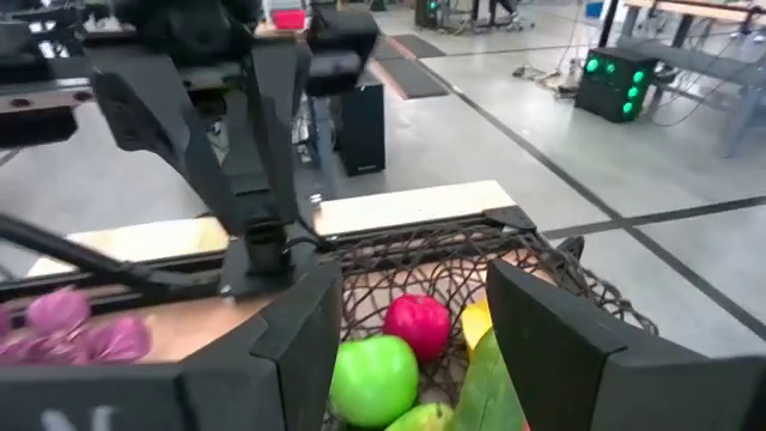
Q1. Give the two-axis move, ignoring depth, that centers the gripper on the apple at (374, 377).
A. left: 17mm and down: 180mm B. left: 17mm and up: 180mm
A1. A

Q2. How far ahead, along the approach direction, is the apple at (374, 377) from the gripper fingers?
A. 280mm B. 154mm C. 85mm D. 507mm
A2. B

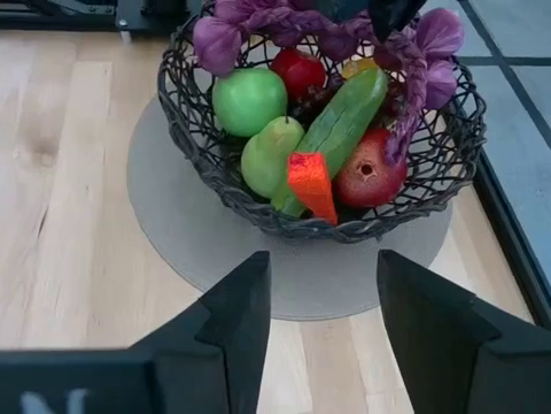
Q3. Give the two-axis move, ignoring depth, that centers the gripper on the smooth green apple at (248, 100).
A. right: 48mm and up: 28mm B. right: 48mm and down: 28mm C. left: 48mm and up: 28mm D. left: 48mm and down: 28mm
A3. C

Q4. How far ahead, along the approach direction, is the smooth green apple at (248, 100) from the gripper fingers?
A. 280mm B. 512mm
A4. A

